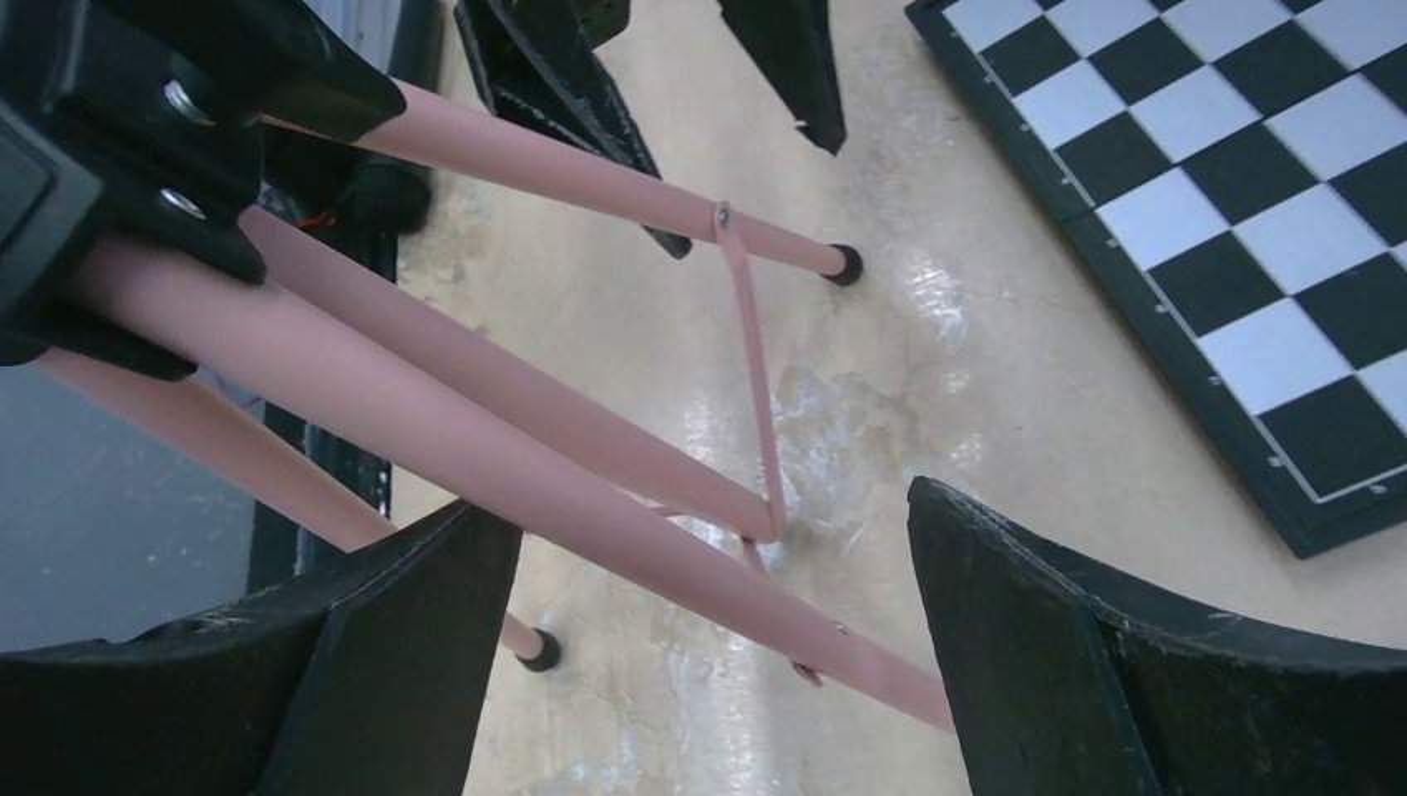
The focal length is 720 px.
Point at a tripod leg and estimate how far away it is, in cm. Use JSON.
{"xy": [241, 327], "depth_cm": 10.8}
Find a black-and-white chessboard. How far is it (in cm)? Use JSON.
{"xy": [1193, 120], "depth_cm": 30.5}
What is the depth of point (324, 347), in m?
0.113
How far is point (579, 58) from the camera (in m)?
0.196
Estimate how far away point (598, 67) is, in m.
0.200
